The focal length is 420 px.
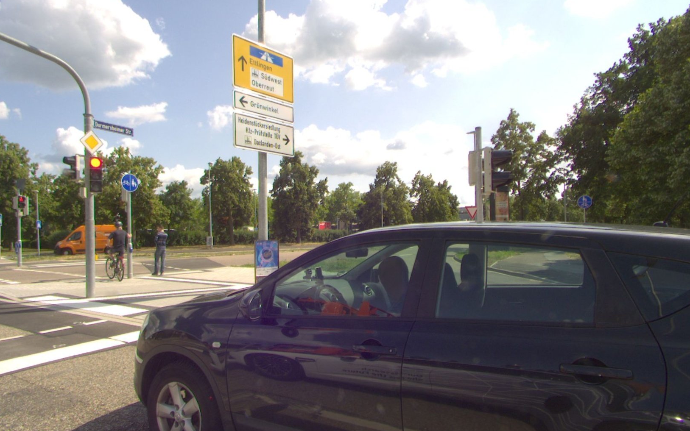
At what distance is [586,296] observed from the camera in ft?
9.78

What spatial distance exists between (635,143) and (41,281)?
946 inches

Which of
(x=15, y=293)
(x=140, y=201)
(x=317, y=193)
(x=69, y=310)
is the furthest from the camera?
(x=317, y=193)

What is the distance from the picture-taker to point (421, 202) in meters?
73.7

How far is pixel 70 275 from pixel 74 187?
41.7m

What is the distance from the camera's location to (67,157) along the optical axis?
9203 mm

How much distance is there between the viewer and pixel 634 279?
172 cm

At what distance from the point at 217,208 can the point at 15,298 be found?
35646 millimetres

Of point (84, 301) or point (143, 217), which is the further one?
point (143, 217)

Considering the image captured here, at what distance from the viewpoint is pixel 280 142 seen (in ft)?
35.2

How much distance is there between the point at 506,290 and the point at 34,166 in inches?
2439

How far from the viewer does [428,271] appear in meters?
2.07

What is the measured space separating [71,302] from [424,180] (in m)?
70.0

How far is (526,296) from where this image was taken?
10.3 ft

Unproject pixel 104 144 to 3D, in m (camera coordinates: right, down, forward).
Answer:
(-5.86, -1.67, 9.90)

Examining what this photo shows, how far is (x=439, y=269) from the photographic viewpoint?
205 cm

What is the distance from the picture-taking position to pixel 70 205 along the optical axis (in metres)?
48.1

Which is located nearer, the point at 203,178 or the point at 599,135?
the point at 599,135

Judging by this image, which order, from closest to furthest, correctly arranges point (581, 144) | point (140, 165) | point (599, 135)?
point (599, 135)
point (581, 144)
point (140, 165)

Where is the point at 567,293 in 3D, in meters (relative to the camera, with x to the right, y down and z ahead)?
(1.55, 0.53, 3.00)

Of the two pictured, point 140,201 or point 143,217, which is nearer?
point 140,201

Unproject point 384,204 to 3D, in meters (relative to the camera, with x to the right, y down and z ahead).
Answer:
(5.97, -1.66, 64.62)

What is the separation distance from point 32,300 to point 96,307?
2.18m
